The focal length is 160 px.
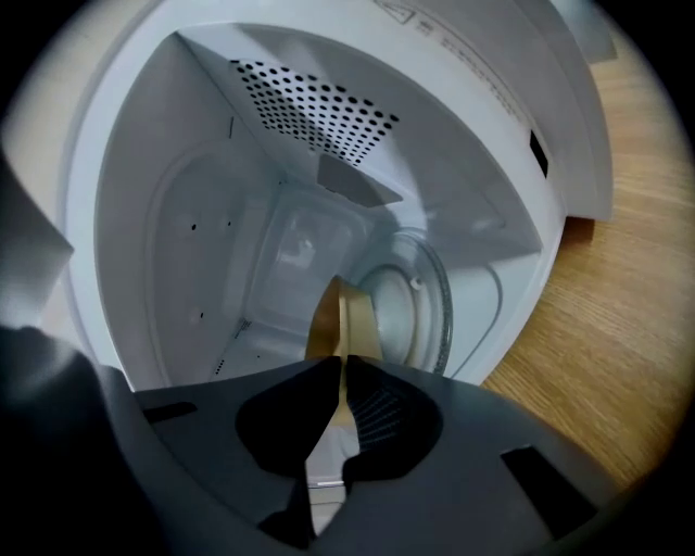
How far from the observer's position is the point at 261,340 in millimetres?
314

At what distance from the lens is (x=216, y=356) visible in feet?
0.708

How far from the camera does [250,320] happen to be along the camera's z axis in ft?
1.099

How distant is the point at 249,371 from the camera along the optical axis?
9.53 inches

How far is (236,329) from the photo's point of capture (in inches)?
11.71

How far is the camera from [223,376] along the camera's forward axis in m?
0.202
